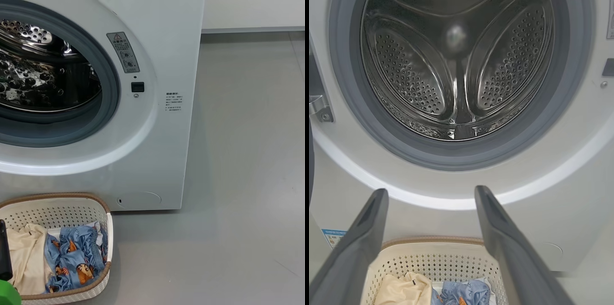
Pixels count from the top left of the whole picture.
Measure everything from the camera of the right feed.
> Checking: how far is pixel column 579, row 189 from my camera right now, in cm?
39.8 cm.
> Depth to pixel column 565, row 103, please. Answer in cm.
34.6 cm.
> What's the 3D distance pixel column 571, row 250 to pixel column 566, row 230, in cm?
6.9 cm.
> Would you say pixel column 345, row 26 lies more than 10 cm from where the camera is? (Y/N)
Y.
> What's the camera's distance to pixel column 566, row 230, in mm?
452 mm.
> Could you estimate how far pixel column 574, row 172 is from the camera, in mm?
381 mm.
